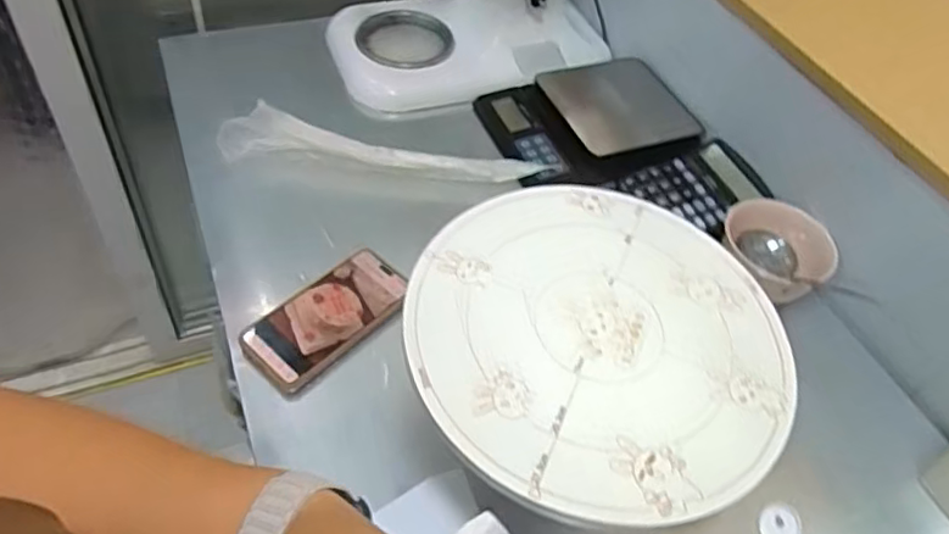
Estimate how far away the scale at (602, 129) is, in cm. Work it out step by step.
Opposite edges: (499, 153), (673, 92)
Real size across the view ≈ 23.3 cm
Apparent size = √((673 - 499)² + (153 - 92)²) = 184 px
Focal length ≈ 710 px
Distance from the camera = focal length × real size / apparent size = 710 × 23.3 / 184 = 89.9 cm
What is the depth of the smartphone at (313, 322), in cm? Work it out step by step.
Opposite edges: (260, 371), (391, 265)
Real size across the view ≈ 15.9 cm
Apparent size = √((391 - 260)² + (371 - 265)²) = 169 px
Distance from the camera = focal length × real size / apparent size = 710 × 15.9 / 169 = 66.8 cm
